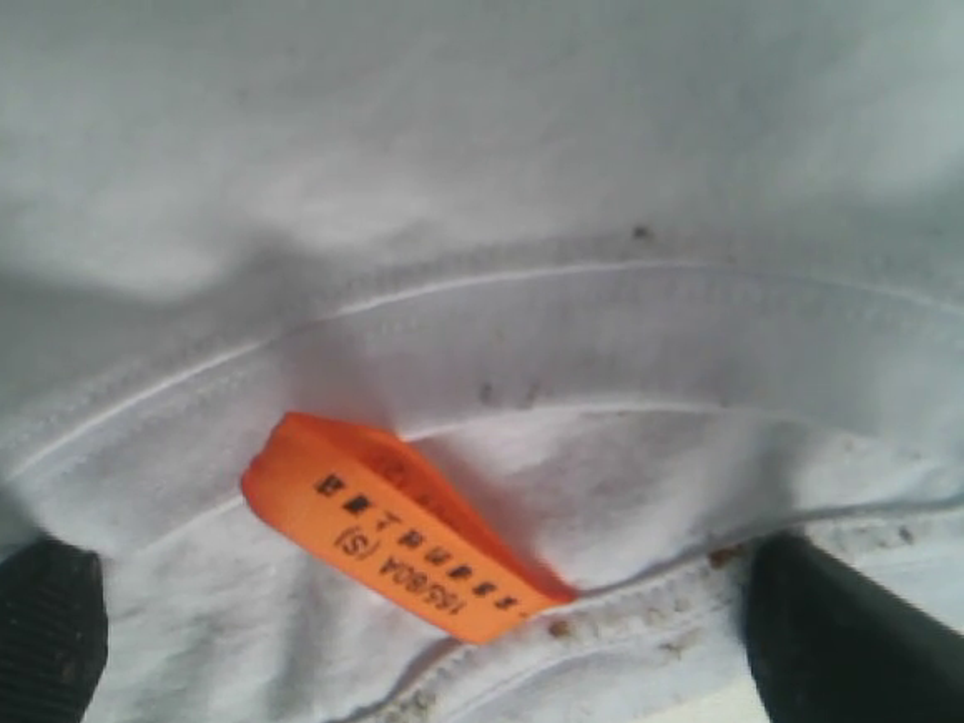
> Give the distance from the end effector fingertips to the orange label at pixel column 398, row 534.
0.8 inches away.
